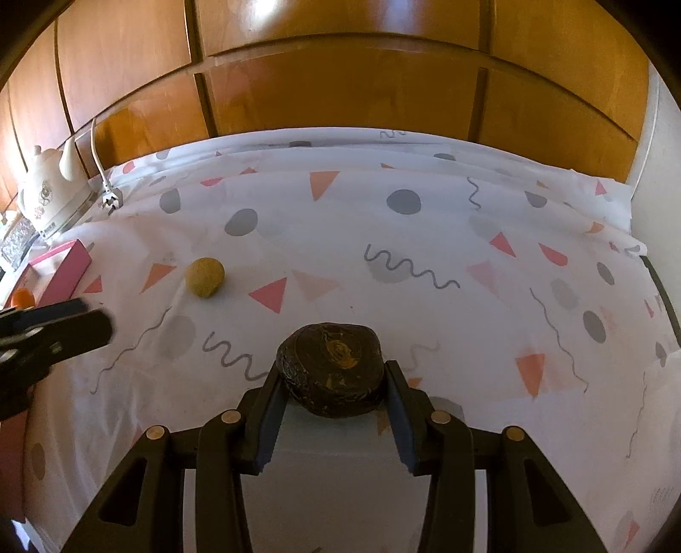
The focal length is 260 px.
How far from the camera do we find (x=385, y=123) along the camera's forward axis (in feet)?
0.954

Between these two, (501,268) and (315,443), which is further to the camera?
(501,268)

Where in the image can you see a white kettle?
(46, 191)

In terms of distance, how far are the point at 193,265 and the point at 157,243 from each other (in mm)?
89

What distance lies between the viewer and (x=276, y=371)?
4.16 inches

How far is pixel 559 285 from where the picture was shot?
15.4 centimetres

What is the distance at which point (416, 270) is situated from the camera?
6.58 inches

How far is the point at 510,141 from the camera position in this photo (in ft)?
0.867

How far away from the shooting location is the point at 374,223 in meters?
0.197

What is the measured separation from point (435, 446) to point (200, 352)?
0.128 m

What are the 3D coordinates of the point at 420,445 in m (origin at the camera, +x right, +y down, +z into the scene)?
(0.025, 0.044, 0.065)

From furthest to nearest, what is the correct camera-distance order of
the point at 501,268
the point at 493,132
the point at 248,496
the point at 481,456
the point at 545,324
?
the point at 493,132 → the point at 501,268 → the point at 545,324 → the point at 248,496 → the point at 481,456

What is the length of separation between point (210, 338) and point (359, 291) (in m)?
0.094

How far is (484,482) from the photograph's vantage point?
0.084 metres

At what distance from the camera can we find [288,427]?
10.9cm

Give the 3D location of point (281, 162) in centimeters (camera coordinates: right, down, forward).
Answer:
(-6.1, -15.5, 27.0)

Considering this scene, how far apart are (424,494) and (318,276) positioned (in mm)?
138

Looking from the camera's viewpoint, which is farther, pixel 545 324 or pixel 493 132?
pixel 493 132
